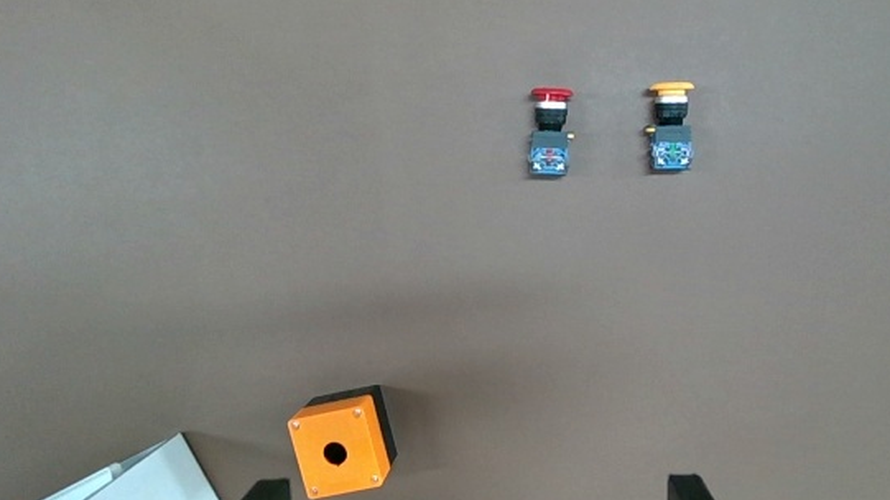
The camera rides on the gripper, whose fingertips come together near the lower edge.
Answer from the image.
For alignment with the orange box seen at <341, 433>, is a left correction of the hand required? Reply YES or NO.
YES
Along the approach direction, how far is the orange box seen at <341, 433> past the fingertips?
Approximately 39.4 centimeters
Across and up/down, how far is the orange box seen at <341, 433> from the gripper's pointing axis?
Left: 14.8 centimeters, then down: 14.6 centimeters
